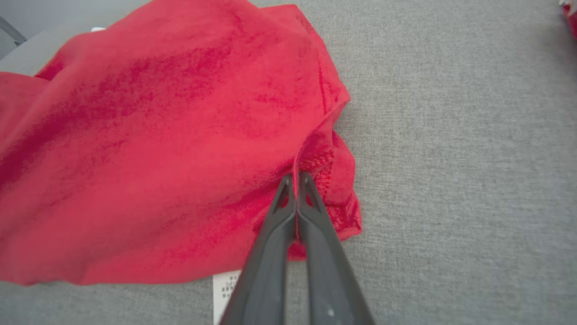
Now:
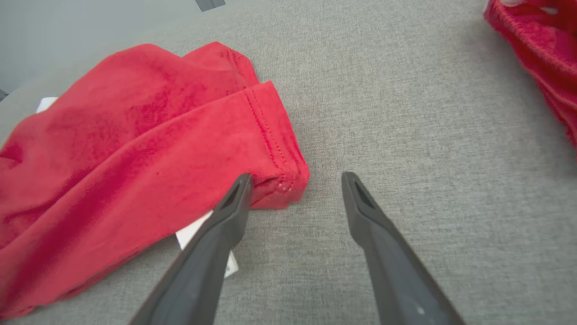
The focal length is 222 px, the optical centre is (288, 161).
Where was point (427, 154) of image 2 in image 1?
[509, 137]
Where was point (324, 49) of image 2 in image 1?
[399, 27]
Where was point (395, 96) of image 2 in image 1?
[475, 80]
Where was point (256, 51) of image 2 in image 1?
[325, 20]
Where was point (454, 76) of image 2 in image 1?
[533, 71]
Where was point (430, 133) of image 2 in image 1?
[512, 118]
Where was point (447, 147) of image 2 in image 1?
[528, 133]
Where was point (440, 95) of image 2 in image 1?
[520, 86]
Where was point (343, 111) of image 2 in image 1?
[422, 86]
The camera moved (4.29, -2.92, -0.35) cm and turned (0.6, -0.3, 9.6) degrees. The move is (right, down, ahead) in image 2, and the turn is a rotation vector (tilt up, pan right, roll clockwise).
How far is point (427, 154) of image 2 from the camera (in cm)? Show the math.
Match in image 1: (509, 137)
Lens distortion: too large to triangulate
Estimated depth ≈ 12.3 cm
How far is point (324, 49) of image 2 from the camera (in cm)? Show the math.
Match in image 1: (399, 27)
Lens distortion: small
Without the rotation = (399, 27) rotated by (-0.6, 0.3, -9.6) degrees = (376, 13)
Disparity in x = 376 − 324 = 52 px
Pixels from centre = 376 − 288 = 88 px
Depth = (focal length × move right − pixels from centre × move ahead) / disparity = (222 × 4.29 − 88 × (-0.35)) / 52 = (952.38 − (-30.8)) / 52 = 983.18 / 52 = 18.9 cm
